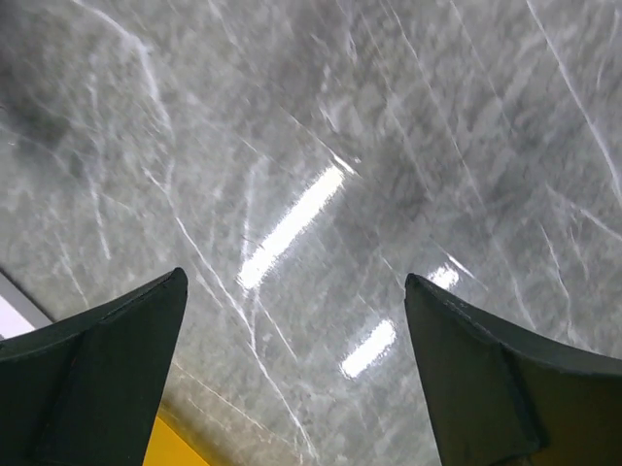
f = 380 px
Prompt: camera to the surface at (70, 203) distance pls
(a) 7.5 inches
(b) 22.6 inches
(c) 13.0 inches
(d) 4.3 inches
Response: c

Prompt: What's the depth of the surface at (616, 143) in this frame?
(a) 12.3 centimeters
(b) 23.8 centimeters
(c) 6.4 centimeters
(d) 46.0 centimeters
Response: b

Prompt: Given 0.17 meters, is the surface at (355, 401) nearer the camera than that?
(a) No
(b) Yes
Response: a

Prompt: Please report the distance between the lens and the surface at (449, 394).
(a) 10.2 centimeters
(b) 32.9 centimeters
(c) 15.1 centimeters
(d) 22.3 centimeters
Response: a

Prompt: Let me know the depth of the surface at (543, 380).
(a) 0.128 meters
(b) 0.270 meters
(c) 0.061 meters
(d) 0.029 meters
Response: c

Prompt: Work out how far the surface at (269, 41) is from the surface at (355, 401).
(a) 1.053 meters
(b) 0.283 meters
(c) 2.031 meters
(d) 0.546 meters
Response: b

